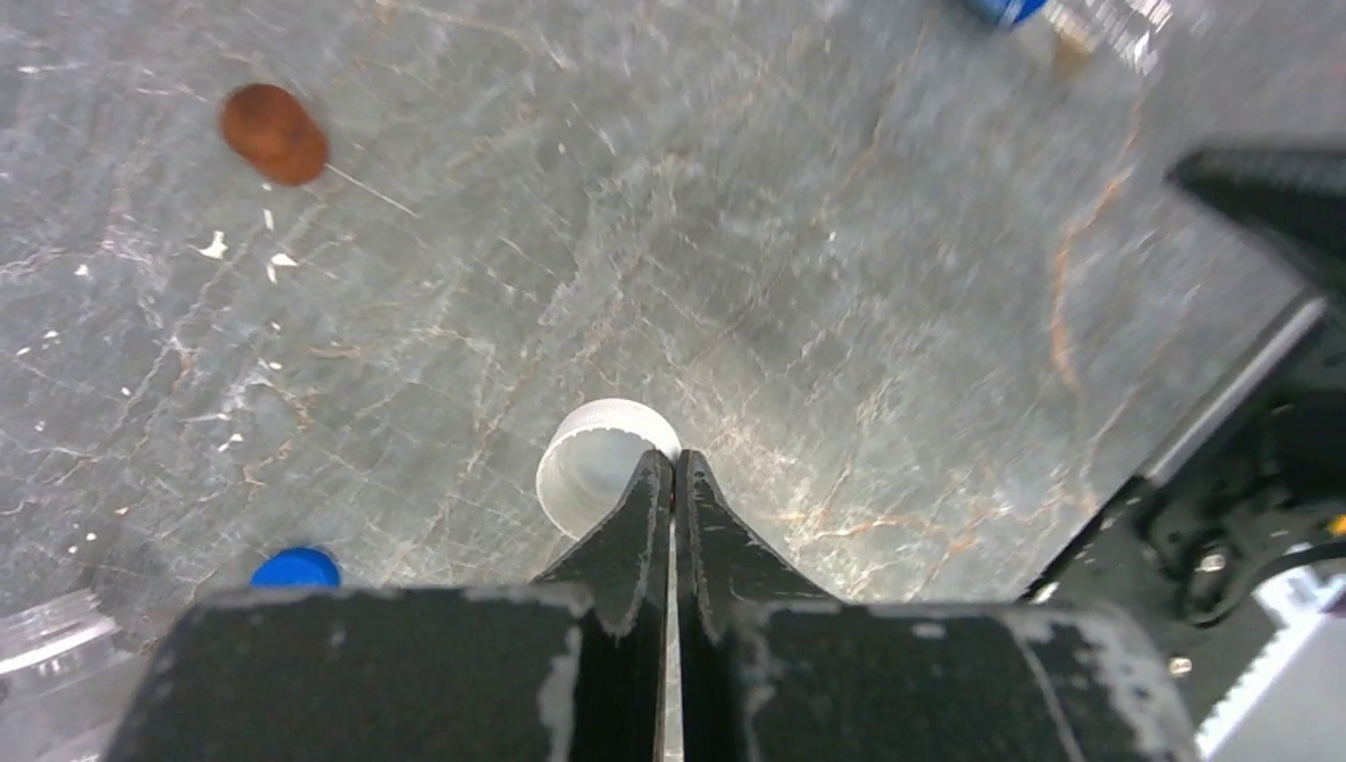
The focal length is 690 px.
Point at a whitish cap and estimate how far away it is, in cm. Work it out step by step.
Location: (591, 461)
Edge pixels: (541, 504), (654, 410)
Size in the image = √((654 − 541)² + (504 − 410)²) = 147 px
True size ≈ 3.2 cm
Distance = focal length × true size / size in the image = 690 × 3.2 / 147 = 15.0 cm
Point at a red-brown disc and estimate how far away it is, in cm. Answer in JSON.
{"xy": [275, 134], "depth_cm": 24.6}
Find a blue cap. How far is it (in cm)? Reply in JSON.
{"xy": [294, 567], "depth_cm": 25.7}
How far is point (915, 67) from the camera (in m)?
0.333
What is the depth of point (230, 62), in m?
0.271
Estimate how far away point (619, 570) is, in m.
0.085
